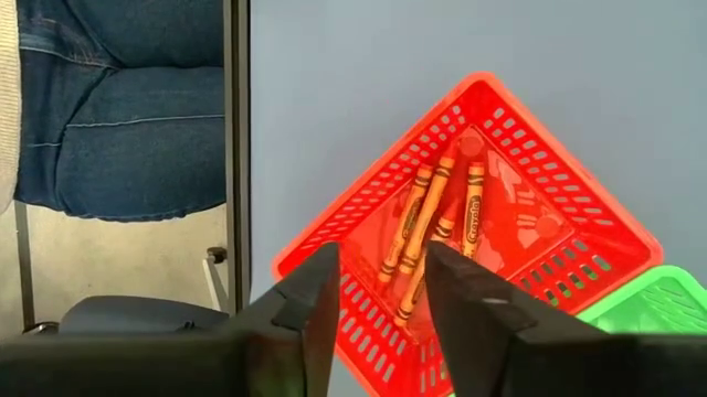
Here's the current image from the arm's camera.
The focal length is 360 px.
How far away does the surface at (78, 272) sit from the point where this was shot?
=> 1467 mm
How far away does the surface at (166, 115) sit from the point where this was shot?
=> 432 mm
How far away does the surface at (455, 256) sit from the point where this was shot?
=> 89 mm
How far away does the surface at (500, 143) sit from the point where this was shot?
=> 200 mm
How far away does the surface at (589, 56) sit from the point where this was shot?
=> 194 mm
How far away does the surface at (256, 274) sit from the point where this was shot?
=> 277 mm
